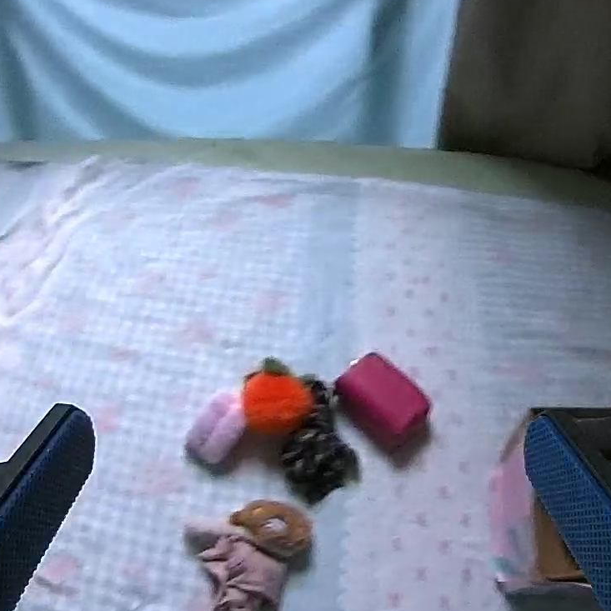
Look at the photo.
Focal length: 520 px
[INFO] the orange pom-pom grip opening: 74 millimetres
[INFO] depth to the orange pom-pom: 518 millimetres
